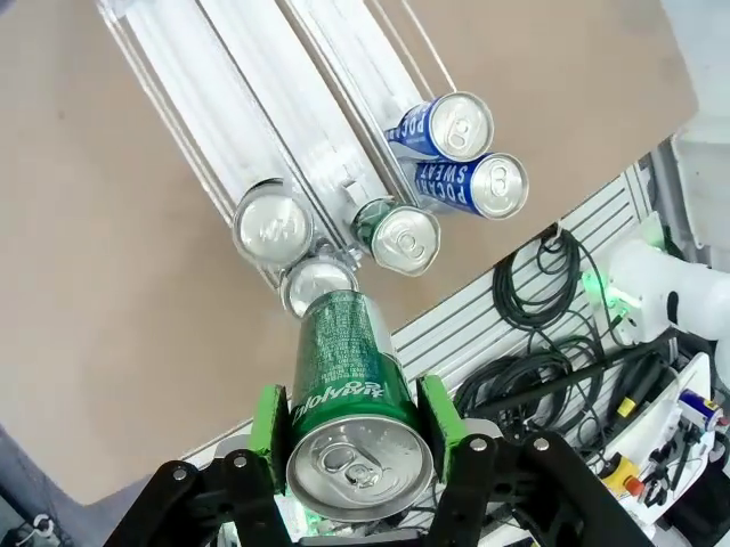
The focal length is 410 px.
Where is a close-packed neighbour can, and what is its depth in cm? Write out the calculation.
Pixel: (487, 187)
Endpoints: (468, 162), (475, 214)
Span in pixels = √((475 - 468)² + (214 - 162)²) = 52 px
True span ≈ 4.0 cm
Depth = focal length × true span / span in pixels = 410 × 4.0 / 52 = 31.5 cm
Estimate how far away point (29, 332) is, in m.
0.381
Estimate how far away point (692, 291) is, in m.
0.501
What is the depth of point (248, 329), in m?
0.433
